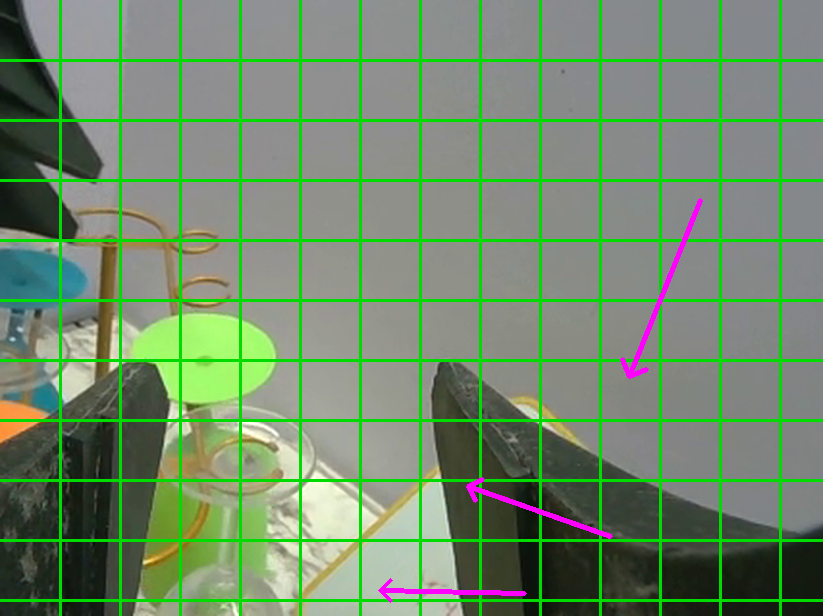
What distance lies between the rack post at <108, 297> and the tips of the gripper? roughly 40.6cm
